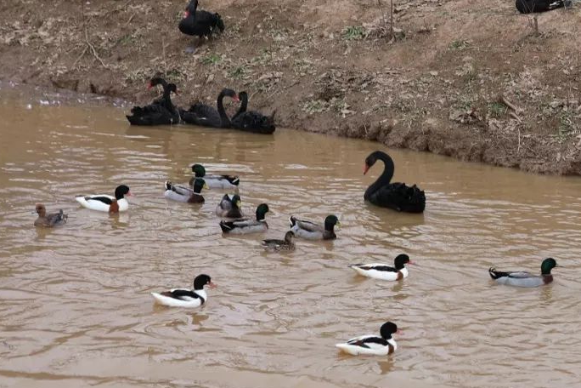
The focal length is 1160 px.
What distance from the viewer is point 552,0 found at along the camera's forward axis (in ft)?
65.4

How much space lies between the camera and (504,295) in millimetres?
11830

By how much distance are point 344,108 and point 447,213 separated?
4.91m

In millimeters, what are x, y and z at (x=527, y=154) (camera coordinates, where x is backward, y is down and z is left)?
(-17488, -599, -3595)

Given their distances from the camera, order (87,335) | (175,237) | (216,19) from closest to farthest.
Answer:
1. (87,335)
2. (175,237)
3. (216,19)

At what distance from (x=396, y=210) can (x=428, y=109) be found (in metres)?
4.44

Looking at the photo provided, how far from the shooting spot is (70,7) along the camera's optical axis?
24309 millimetres

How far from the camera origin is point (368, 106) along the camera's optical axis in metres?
19.3

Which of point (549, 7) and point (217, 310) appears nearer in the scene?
point (217, 310)

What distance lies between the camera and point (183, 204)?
14846 mm

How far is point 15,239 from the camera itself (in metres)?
12.9

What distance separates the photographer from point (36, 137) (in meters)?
18.2

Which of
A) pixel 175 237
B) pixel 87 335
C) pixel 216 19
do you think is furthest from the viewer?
pixel 216 19

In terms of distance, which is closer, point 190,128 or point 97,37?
point 190,128

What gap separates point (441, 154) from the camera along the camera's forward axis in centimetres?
1822

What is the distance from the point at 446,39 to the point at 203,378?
39.1 ft

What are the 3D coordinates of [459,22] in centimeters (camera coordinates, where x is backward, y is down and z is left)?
(-2050, -305, -303)

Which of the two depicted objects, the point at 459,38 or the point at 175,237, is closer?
the point at 175,237

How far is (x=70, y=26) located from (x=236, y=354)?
15.0m

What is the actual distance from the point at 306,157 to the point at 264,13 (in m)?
5.76

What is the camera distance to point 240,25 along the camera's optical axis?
73.4 feet

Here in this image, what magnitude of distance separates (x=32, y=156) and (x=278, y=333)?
25.0 feet

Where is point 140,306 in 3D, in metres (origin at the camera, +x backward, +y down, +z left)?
(-11.13, 1.07, 1.43)
